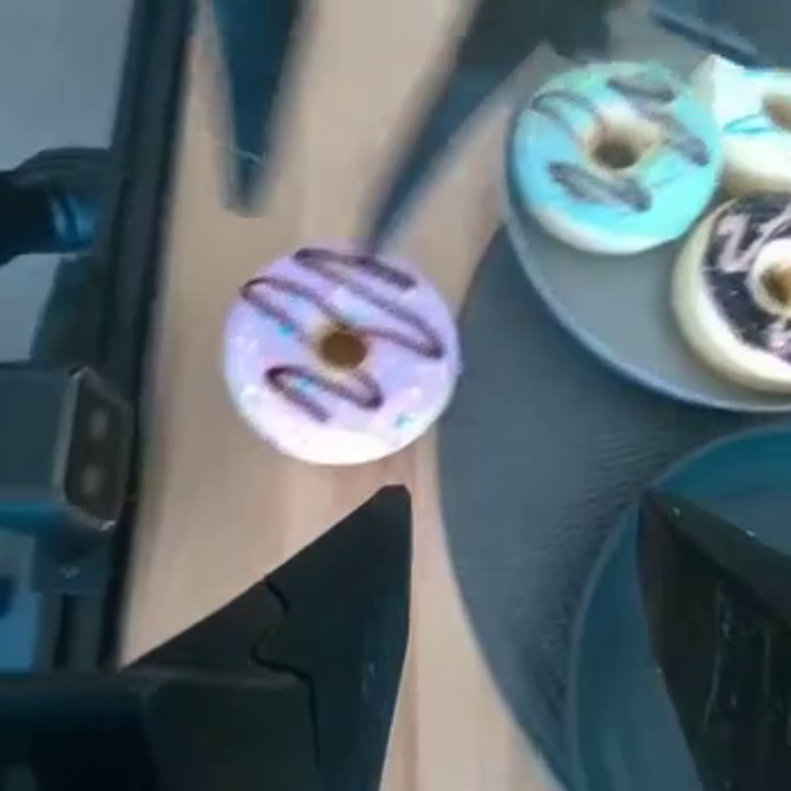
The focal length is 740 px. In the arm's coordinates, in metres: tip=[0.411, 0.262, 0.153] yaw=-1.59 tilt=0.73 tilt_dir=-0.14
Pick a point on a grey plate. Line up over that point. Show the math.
Grey plate: pixel (648, 319)
Where the gripper would land: (449, 627)
Error right in the picture ≈ 0.079 m
Error up in the picture ≈ 0.119 m
Picture right, in the arm's axes = (cos(yaw), sin(yaw)) = (cos(-1.59), sin(-1.59)) = (-0.019, -1.000)
Picture up, in the arm's axes = (-sin(yaw), cos(yaw)) = (1.000, -0.019)
Move = error right × picture right + error up × picture up = 0.079 × (-0.019, -1.000) + 0.119 × (1.000, -0.019) = (0.117, -0.081) m
New position = tip + move = (0.411, 0.262) + (0.117, -0.081) = (0.528, 0.181) m
Distance to move = √(0.117² + (-0.081)²) = 0.142 m
Lined up before moving (within 0.02 m)? 0.142 ≥ 0.02, so no
